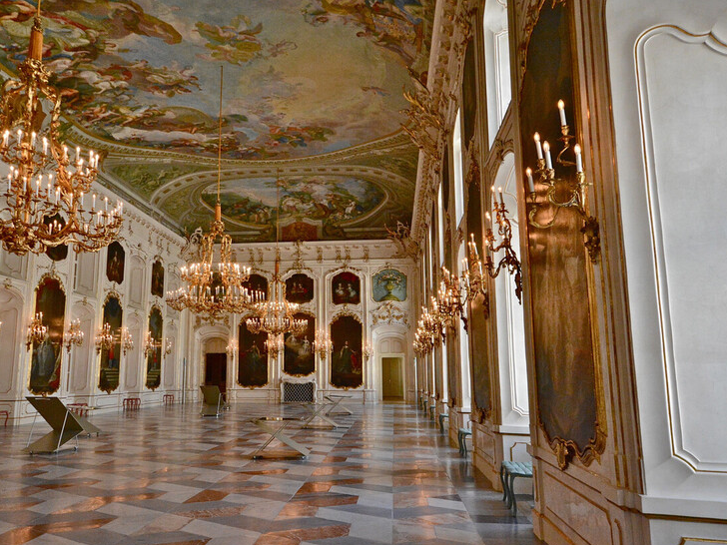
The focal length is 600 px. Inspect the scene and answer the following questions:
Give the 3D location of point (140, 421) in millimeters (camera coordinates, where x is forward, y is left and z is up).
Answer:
(15278, 5846, -3906)

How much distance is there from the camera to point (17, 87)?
19.7 feet

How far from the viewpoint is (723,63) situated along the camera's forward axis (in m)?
3.31

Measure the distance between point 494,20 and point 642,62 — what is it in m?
4.45

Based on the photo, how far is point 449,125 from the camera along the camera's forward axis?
38.1 ft

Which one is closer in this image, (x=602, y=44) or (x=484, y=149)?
(x=602, y=44)

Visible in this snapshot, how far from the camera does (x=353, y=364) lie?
25.9m

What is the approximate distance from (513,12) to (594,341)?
138 inches

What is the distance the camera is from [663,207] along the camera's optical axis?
10.6 feet

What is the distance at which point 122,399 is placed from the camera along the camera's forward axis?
19.6 m

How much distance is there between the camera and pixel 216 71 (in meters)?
13.4

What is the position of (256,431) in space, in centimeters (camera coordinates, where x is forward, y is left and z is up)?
(1292, 235, -347)

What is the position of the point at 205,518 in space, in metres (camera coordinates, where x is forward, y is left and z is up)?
(5.17, 1.39, -2.16)

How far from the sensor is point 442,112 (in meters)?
12.1

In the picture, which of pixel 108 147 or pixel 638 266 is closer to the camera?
pixel 638 266

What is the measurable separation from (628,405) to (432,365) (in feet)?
45.7

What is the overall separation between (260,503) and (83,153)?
1453 cm

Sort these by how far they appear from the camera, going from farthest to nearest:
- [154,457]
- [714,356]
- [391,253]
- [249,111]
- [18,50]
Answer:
[391,253] → [249,111] → [18,50] → [154,457] → [714,356]

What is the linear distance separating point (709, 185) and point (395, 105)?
1247 centimetres

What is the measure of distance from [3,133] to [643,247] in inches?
236

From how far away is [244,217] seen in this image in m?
25.9

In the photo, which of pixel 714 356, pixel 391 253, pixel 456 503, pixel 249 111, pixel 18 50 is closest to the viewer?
pixel 714 356

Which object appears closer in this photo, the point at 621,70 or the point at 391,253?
the point at 621,70
